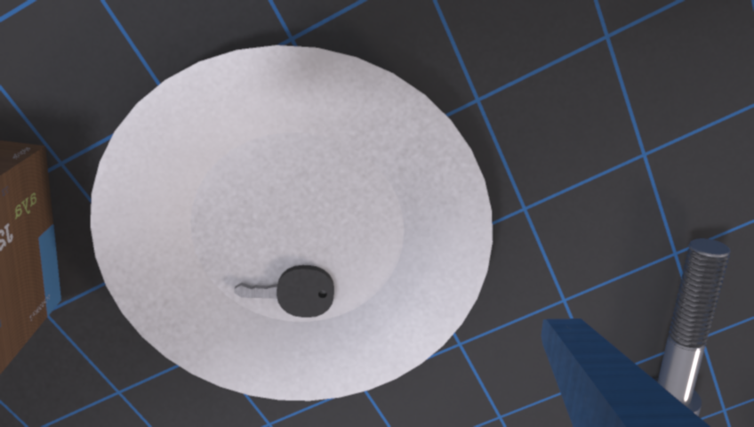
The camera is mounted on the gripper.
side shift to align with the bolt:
Right: 16.4 centimeters
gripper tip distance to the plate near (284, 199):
13.2 centimeters
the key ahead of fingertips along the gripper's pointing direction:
12.6 centimeters
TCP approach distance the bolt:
11.8 centimeters
